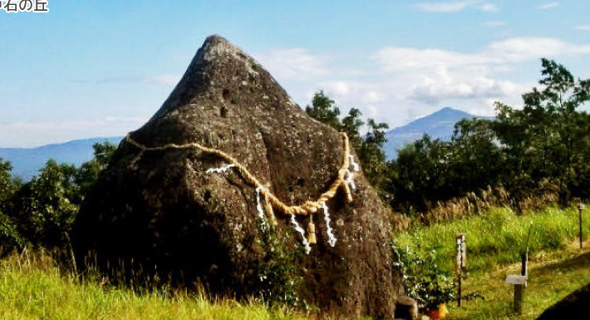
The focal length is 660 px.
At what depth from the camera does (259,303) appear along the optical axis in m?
7.78

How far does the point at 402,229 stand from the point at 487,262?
4.18 metres

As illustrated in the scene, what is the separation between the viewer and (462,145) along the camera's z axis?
27267 mm

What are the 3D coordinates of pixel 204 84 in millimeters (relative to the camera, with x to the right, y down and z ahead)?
(-1299, -1079, 9435)

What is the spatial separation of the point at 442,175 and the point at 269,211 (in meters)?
19.2

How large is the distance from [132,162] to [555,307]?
18.5ft

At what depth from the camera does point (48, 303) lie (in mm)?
6574

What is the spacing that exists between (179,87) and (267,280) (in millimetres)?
3416

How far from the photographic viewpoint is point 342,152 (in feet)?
31.0

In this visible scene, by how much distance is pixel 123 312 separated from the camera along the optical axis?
6.51 metres

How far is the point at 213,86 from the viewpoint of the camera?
9401 millimetres

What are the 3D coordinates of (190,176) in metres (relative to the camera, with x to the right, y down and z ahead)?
(-1.28, 0.20, 8.07)

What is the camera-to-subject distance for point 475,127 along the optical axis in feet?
87.3

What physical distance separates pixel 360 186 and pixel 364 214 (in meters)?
0.42

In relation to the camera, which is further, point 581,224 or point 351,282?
point 581,224

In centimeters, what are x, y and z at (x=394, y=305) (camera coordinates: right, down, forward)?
(138, 203, 913)

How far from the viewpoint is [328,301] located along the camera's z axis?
27.8 feet

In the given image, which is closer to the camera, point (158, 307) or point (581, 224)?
point (158, 307)

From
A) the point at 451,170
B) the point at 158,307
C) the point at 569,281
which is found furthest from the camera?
the point at 451,170

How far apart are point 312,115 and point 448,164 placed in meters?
5.96

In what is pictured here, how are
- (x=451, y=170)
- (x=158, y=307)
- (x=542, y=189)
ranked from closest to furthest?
(x=158, y=307) → (x=542, y=189) → (x=451, y=170)

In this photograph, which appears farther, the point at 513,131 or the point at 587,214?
the point at 513,131

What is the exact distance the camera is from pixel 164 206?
8084 millimetres
